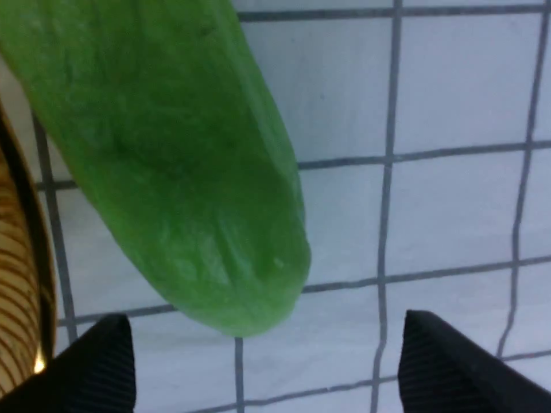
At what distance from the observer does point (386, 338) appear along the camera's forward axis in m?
0.179

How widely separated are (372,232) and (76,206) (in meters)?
0.088

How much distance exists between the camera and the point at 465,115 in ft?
0.531

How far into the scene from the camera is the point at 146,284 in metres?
0.148

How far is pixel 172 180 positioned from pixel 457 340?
6.3 centimetres

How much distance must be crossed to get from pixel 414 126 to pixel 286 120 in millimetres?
40

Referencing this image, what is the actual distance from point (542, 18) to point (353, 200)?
0.253 feet

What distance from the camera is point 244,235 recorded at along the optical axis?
111mm

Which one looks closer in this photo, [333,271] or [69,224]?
[69,224]

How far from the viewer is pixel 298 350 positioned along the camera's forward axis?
17.0 centimetres

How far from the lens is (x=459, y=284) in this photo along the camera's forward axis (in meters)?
0.180

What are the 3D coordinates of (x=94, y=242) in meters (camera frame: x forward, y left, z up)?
(0.141, 0.050, -0.010)

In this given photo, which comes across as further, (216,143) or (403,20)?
(403,20)

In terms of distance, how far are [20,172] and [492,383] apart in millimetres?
114

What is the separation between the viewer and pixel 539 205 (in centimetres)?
18.0

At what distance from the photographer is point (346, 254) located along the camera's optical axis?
0.164m

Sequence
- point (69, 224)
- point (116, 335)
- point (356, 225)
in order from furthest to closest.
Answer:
point (356, 225), point (69, 224), point (116, 335)

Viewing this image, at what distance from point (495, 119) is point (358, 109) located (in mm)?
46

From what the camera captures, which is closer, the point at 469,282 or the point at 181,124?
the point at 181,124

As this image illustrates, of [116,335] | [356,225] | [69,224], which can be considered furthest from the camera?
[356,225]

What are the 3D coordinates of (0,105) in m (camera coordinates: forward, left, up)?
(0.123, 0.066, 0.024)

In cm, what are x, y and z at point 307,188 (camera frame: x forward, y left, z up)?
(15.4, -1.0, 0.5)

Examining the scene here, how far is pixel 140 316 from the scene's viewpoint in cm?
15.1
